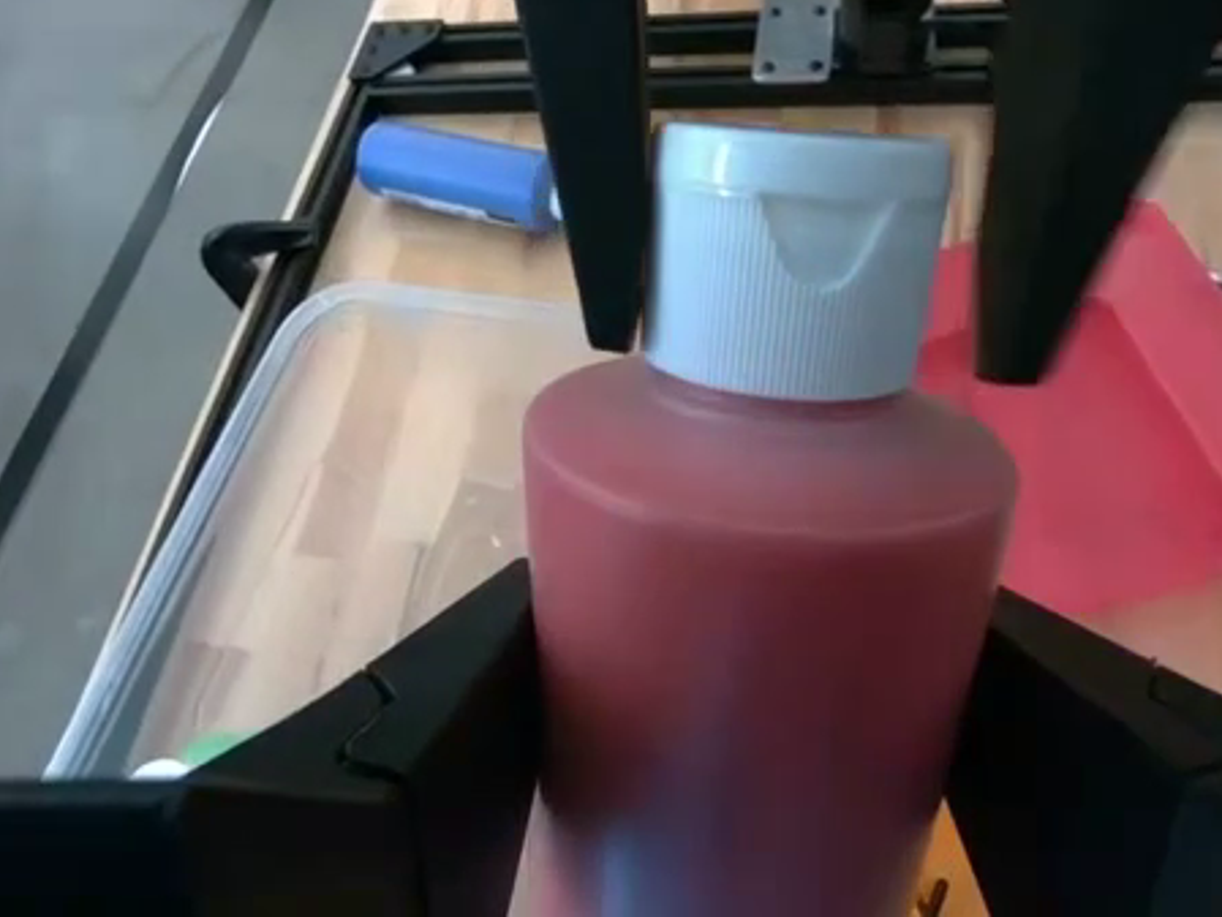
Q1. Where in the image do you see the blue bottle, and how far from the camera (in centimeters)? Answer "not visible" if you can't see it.
A1. (455,175), 55.3 cm

Q2. Would you mind estimating how wide the white flip cap at (796,251) is? [centimeters] Just the number. Answer "not visible" if you can't see it.
A2. 2.4

Q3. Checking: how far is the pink-red paint bottle at (768,591) from my camera right now? [centimeters] Just the number. Answer "not visible" if you can't see it.
A3. 7.0

